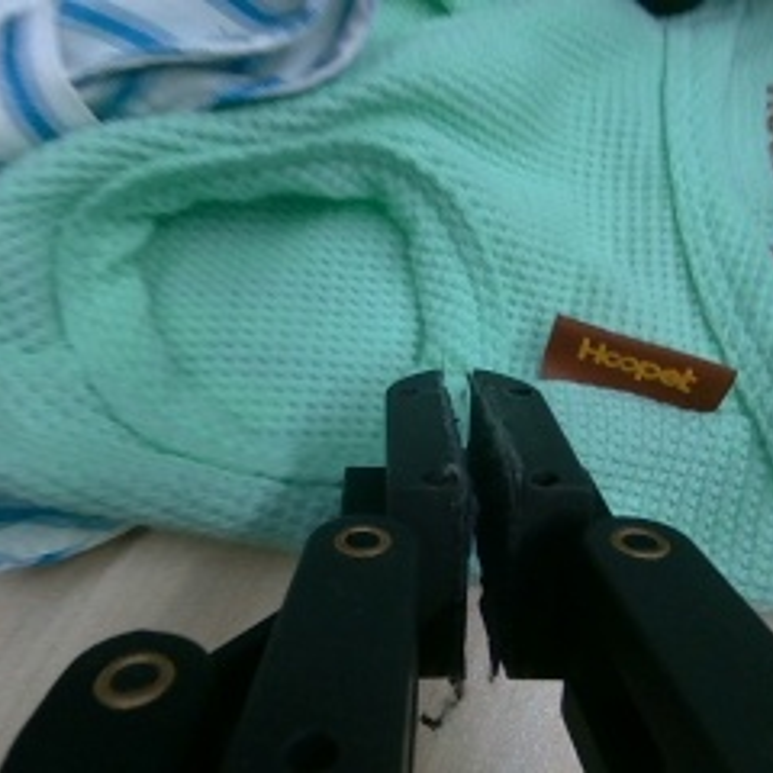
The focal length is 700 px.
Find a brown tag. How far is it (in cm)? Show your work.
Pixel: (594, 355)
Endpoints: (550, 345), (722, 398)
Size in the image = √((722 - 550)² + (398 - 345)²) = 180 px
Physical size ≈ 2.8 cm
Distance = focal length · physical size / size in the image = 700 · 2.8 / 180 = 10.9 cm
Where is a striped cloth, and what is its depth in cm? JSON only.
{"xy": [43, 69], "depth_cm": 9.7}
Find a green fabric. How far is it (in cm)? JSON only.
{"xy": [217, 265], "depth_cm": 10.9}
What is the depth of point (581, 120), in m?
0.133
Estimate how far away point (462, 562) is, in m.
0.076
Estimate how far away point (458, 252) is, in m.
0.112
